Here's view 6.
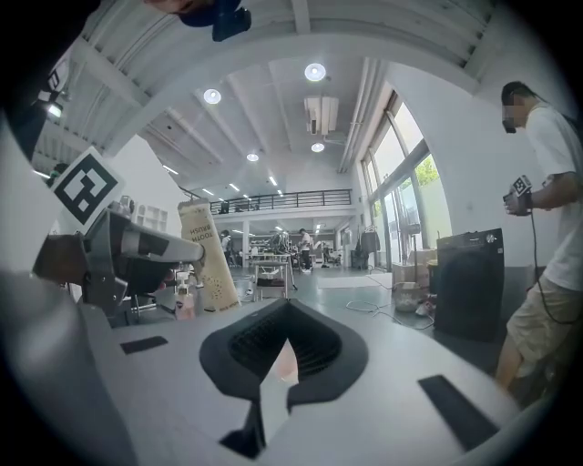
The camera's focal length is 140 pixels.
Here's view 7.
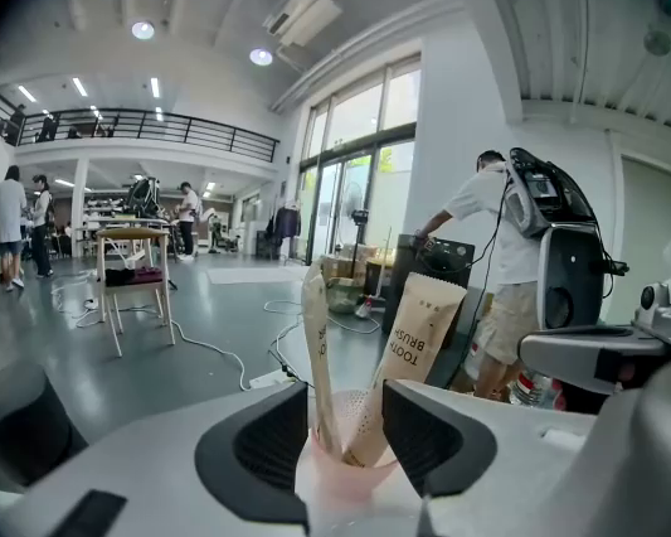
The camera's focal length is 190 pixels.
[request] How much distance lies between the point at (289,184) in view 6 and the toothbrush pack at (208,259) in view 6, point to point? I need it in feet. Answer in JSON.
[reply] {"result_ft": 22.2}
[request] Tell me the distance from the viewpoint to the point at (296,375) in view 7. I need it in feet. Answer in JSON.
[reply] {"result_ft": 3.0}
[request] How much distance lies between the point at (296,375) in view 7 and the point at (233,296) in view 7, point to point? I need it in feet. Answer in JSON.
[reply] {"result_ft": 4.5}
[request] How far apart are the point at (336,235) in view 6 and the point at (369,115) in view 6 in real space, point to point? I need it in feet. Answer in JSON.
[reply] {"result_ft": 17.7}
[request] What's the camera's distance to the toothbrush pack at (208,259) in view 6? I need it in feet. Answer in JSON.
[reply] {"result_ft": 0.6}
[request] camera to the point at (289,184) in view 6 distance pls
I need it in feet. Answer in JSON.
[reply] {"result_ft": 21.4}
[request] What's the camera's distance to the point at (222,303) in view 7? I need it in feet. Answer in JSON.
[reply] {"result_ft": 5.6}
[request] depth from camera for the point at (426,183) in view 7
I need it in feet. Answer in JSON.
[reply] {"result_ft": 6.9}
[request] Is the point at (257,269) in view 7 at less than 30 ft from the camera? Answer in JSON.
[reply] {"result": true}
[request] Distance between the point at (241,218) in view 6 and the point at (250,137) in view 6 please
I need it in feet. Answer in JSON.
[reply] {"result_ft": 12.4}
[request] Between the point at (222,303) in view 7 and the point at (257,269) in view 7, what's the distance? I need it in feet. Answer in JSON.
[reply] {"result_ft": 6.1}
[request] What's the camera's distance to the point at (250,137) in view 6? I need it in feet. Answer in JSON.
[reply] {"result_ft": 17.5}
